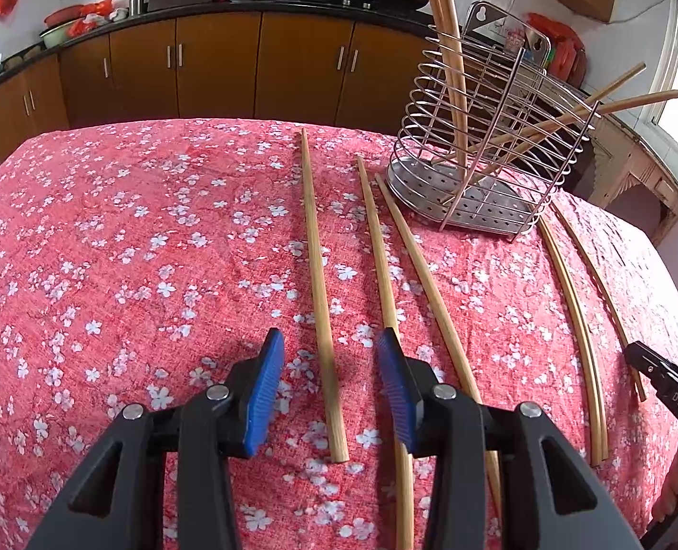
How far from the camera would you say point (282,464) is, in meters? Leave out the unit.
0.098
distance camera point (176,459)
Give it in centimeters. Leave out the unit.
8.8
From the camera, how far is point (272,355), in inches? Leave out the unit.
4.0
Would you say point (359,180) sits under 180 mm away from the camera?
no
